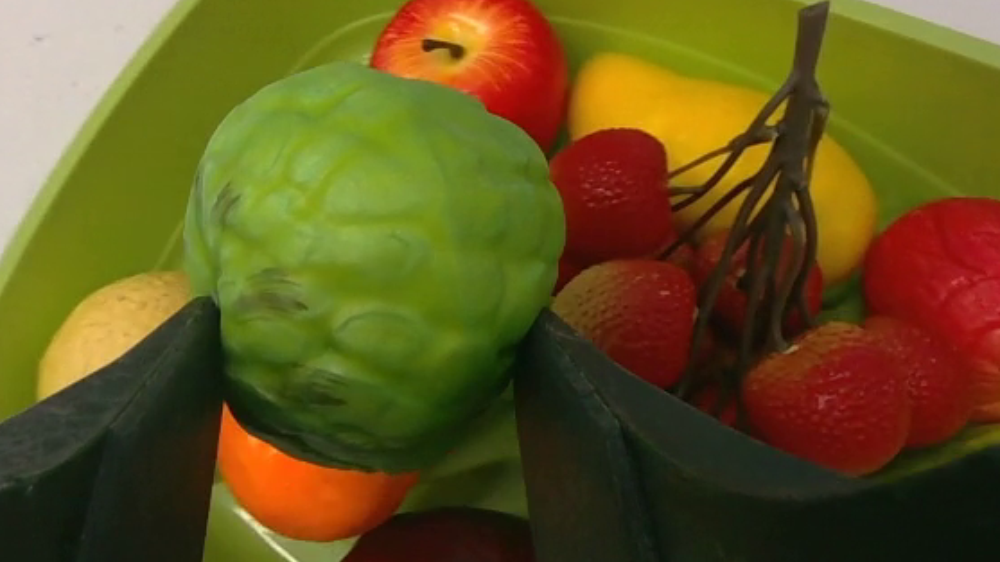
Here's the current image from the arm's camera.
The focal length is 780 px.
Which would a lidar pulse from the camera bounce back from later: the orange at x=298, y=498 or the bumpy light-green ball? the orange
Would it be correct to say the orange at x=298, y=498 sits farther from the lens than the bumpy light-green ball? yes
